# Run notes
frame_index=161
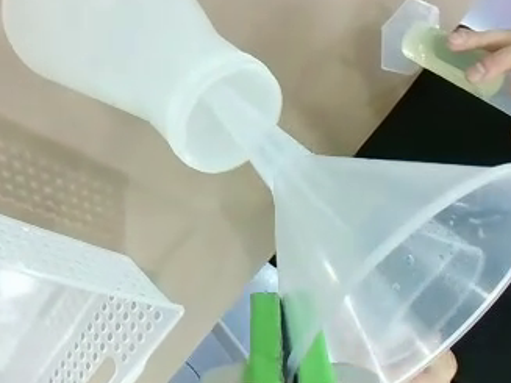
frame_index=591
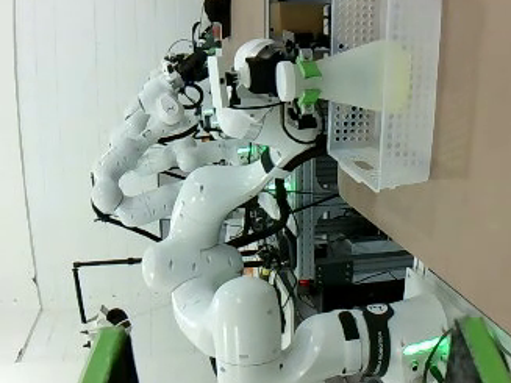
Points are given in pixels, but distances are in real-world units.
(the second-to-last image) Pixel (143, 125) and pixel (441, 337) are 29.0 cm apart.
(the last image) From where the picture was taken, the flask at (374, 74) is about 70.0 cm away.
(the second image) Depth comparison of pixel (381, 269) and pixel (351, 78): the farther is pixel (381, 269).
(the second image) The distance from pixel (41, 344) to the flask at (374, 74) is 465.6 cm.
